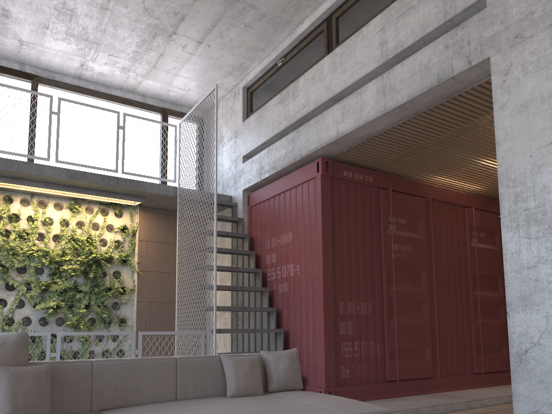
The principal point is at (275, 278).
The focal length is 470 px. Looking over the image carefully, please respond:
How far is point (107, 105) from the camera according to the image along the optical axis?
312 inches

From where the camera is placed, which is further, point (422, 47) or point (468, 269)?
point (468, 269)

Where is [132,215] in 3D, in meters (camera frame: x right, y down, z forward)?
(-2.40, -1.04, 7.91)

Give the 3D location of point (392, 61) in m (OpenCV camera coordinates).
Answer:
(1.23, -2.29, 5.00)

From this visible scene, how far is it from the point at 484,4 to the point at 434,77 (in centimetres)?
69

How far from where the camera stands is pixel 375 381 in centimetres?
618

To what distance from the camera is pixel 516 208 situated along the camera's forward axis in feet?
12.1

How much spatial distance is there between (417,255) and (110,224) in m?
4.87

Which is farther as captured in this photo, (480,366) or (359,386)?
(480,366)

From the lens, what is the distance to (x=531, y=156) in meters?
3.60

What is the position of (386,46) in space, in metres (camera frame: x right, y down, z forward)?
(1.17, -2.45, 4.99)

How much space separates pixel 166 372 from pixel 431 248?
15.9 ft

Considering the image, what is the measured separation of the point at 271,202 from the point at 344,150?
1474 mm

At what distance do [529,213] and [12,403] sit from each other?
3765mm

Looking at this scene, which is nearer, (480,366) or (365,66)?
(365,66)

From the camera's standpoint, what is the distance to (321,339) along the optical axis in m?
5.82

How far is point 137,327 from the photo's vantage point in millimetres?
7603

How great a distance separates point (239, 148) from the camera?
25.4 feet

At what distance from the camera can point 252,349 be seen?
7.04 meters

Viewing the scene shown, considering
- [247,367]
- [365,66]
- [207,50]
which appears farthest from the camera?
[207,50]

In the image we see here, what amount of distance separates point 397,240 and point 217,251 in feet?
8.51

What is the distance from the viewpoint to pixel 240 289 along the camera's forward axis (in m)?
6.50

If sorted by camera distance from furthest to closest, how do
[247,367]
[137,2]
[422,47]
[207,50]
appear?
[207,50] > [137,2] > [422,47] > [247,367]
